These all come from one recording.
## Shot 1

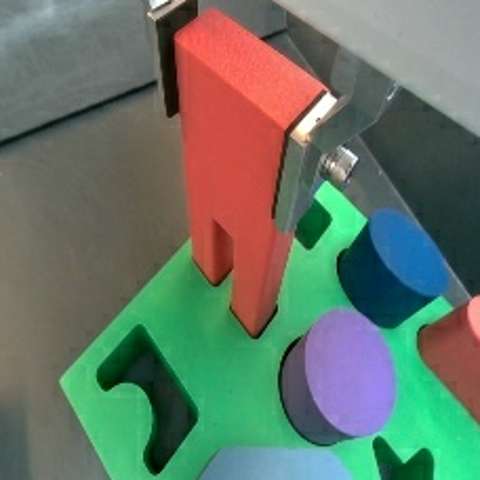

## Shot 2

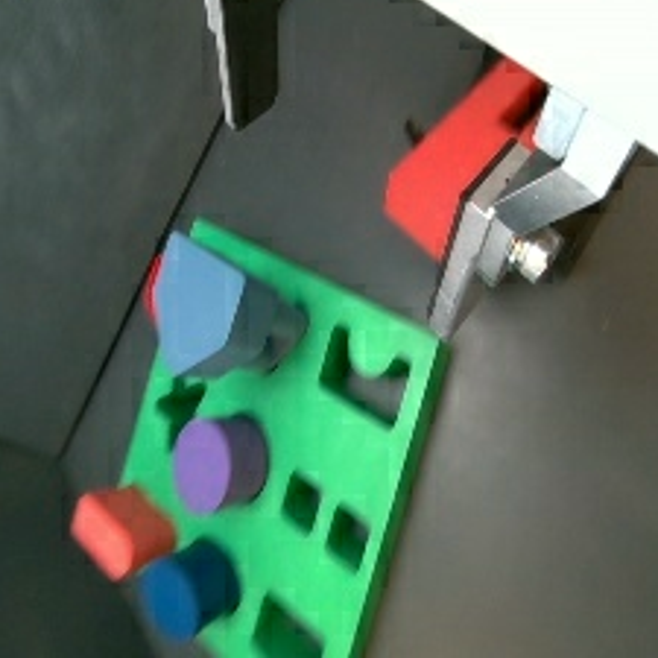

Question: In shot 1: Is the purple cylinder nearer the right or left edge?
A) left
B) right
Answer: B

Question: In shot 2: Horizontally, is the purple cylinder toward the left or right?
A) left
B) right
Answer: A

